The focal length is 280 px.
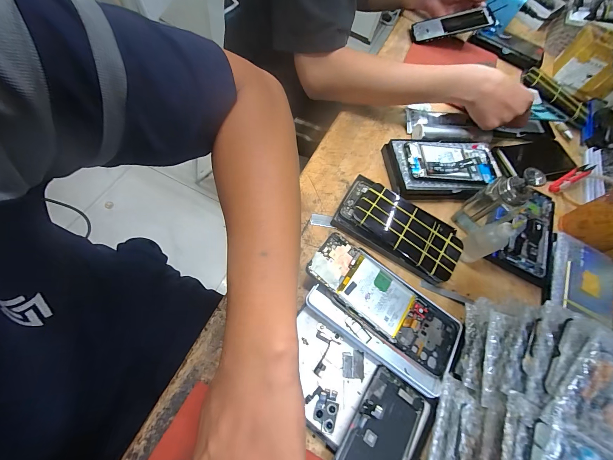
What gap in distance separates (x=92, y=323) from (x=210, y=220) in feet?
2.525

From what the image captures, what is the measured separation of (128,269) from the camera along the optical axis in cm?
44.5

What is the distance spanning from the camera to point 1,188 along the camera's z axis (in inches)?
6.14

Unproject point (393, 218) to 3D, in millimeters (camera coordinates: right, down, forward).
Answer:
(125, -16, 403)

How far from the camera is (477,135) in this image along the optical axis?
19.72 inches

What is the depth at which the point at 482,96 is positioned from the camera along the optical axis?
0.440m

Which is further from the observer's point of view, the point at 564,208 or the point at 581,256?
the point at 564,208

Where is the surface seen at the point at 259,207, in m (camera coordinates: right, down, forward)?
(-0.039, -0.018, 0.230)

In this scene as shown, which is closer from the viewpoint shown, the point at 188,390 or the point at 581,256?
the point at 188,390

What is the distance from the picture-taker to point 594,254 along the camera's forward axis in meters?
0.430

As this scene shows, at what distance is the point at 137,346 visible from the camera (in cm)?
42.7

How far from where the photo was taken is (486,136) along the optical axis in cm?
50.4

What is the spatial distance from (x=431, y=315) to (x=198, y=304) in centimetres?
37.1

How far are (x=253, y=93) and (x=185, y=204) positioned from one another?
998 millimetres

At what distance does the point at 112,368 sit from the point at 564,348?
535 millimetres

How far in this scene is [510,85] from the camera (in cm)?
41.9

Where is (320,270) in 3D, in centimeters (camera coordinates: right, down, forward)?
(1.7, 4.9, 33.7)

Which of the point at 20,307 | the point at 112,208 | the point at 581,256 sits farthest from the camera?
the point at 112,208

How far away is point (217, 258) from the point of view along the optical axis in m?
1.113

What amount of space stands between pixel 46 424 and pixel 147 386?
10.7 centimetres

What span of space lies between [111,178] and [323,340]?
1094 millimetres

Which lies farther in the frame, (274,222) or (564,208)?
(564,208)

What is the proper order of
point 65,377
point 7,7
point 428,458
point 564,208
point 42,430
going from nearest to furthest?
1. point 7,7
2. point 428,458
3. point 42,430
4. point 65,377
5. point 564,208
